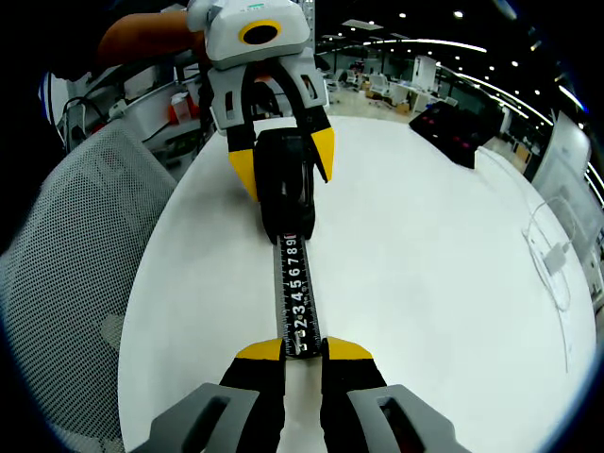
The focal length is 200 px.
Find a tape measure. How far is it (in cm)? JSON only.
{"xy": [298, 311], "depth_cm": 12.9}
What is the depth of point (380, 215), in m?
0.207
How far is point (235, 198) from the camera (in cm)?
22.9
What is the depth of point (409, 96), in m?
2.671
